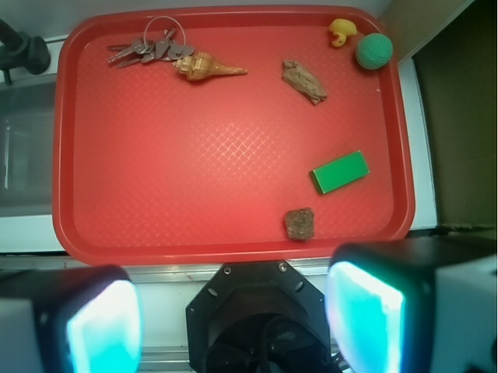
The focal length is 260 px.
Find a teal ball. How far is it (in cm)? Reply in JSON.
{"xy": [373, 52], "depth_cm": 27.7}
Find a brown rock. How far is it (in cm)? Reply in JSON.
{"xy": [299, 224], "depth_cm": 26.0}
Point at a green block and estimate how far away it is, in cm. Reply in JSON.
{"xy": [340, 172], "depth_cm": 27.9}
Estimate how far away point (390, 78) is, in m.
0.291
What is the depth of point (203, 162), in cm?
29.0
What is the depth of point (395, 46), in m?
0.289
